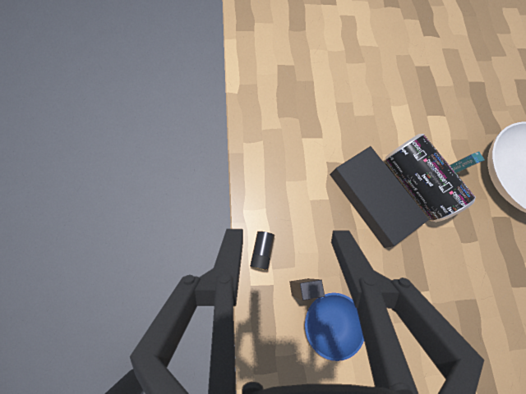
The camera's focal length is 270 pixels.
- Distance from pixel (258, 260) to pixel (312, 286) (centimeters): 8.1 cm
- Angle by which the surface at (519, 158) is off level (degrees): 2 degrees
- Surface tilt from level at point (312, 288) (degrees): 0 degrees
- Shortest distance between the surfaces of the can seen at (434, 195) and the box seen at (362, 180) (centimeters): 0.6 cm
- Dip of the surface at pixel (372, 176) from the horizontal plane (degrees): 0 degrees
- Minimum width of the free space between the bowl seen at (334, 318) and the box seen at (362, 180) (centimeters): 9.6 cm
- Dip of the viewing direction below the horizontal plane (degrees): 74 degrees
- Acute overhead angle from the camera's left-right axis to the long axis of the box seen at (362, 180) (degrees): 56 degrees
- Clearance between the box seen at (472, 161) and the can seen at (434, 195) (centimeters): 3.6 cm
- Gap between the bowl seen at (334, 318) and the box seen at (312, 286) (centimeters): 0.6 cm
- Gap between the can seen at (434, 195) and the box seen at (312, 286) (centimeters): 20.0 cm
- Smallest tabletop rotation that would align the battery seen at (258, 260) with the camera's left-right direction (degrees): 78 degrees
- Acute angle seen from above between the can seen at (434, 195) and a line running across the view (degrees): 58 degrees
